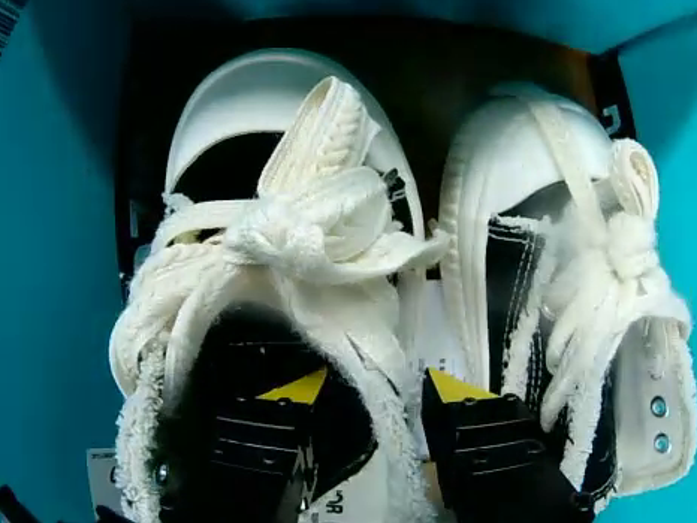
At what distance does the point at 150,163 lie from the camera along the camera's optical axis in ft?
0.391

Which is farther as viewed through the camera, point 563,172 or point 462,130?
point 462,130

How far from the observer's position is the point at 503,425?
72 mm

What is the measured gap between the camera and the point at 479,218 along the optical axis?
104 mm

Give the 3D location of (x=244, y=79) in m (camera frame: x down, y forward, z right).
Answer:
(-0.057, 0.084, -0.034)

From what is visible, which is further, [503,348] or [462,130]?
[462,130]

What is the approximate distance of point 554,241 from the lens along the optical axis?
83 millimetres

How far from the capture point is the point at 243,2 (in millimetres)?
106

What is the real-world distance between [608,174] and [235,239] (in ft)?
0.379

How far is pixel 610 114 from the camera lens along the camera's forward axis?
12.4 centimetres

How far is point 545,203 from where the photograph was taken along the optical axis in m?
0.088

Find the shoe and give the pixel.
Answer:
(275, 265)

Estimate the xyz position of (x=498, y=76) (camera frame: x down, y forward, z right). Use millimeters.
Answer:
(-100, 135, 79)

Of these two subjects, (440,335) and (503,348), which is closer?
(503,348)

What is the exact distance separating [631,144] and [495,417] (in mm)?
98

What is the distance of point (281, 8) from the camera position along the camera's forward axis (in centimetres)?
11.6

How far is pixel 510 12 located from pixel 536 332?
15.5 cm
